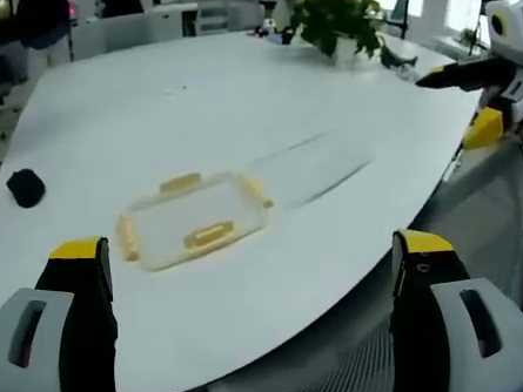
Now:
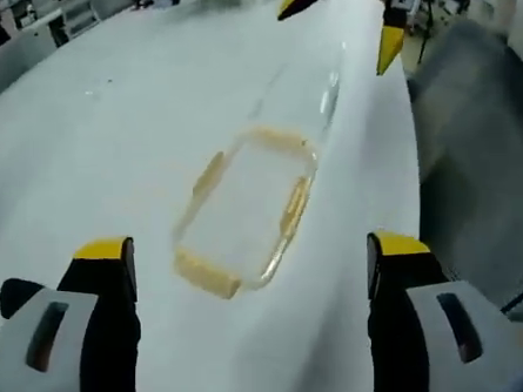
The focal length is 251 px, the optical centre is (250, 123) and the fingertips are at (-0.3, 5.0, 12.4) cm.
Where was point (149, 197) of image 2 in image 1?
[140, 178]
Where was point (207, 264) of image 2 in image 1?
[131, 231]
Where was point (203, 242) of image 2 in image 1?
[142, 220]
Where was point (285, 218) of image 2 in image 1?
[190, 239]
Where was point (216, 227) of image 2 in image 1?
[158, 218]
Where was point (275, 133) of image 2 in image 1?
[254, 187]
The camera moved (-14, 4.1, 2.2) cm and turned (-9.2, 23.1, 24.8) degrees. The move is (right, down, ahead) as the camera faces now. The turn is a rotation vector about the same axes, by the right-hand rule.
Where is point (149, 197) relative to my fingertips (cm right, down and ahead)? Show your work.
Same point in image 1: (140, 178)
Lens distortion: large, but it mostly cancels out here
Without the rotation = (140, 178) rotated by (9.2, -23.1, -24.8) degrees = (35, 223)
Disparity in x = 35 - 149 = -114 px
Pixels from centre = 35 - 250 = -215 px
Depth = (focal length * move right - pixels from centre * move ahead) / disparity = (251 * (-14) - (-215) * 2.2) / (-114) = (-3514 - (-473)) / (-114) = -3041 / (-114) = 26.7 cm
Right of the camera: about -11.8 cm
Down from the camera: about 8.7 cm
Offset = (right, down, depth) - fingertips = (-11.8, 8.7, 26.7) - (-0.3, 5.0, 12.4) = (-11.5, 3.7, 14.3) cm
Between the fingers? no
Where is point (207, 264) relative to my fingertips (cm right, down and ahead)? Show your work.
Same point in image 1: (131, 231)
Lens distortion: large, but it mostly cancels out here
Without the rotation = (131, 231) rotated by (9.2, -23.1, -24.8) degrees = (59, 279)
Disparity in x = 59 - 207 = -148 px
Pixels from centre = 59 - 250 = -191 px
Depth = (focal length * move right - pixels from centre * move ahead) / disparity = (251 * (-14) - (-191) * 2.2) / (-148) = (-3514 - (-420.2)) / (-148) = -3093.8 / (-148) = 20.9 cm
Right of the camera: about -4.1 cm
Down from the camera: about 13.4 cm
Offset = (right, down, depth) - fingertips = (-4.1, 13.4, 20.9) - (-0.3, 5.0, 12.4) = (-3.8, 8.4, 8.5) cm
Between the fingers? no
